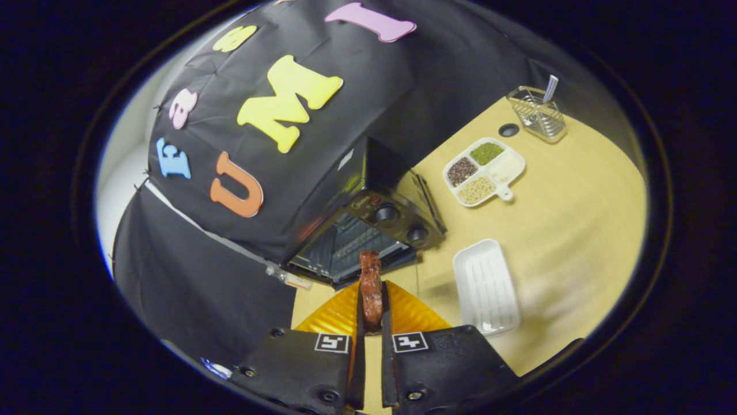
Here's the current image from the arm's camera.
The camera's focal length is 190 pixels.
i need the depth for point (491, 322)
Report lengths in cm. 16.2 cm.
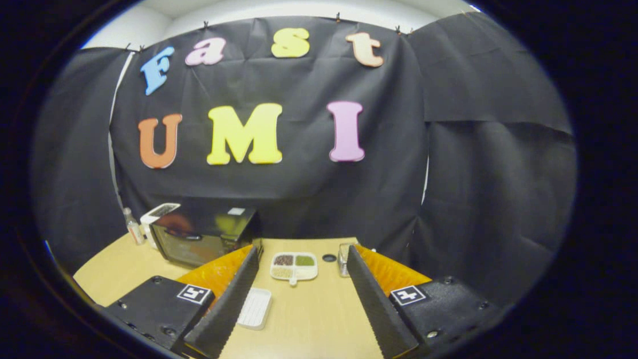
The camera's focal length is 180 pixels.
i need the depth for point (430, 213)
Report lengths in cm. 77.6 cm.
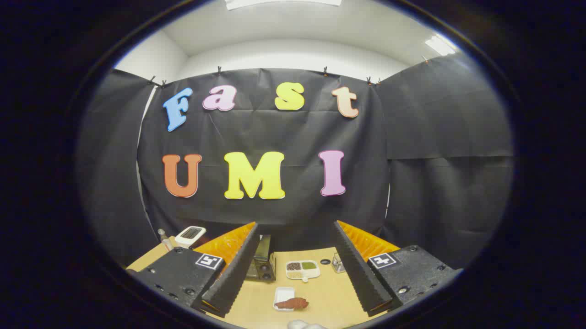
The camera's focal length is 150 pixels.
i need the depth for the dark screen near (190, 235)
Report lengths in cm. 53.2 cm.
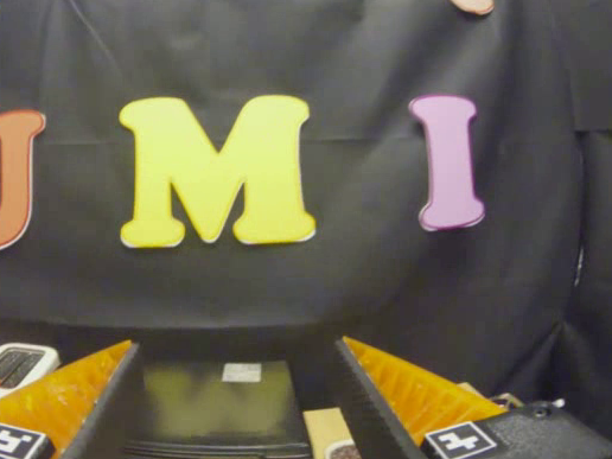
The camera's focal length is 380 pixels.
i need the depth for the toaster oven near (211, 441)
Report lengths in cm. 32.9 cm.
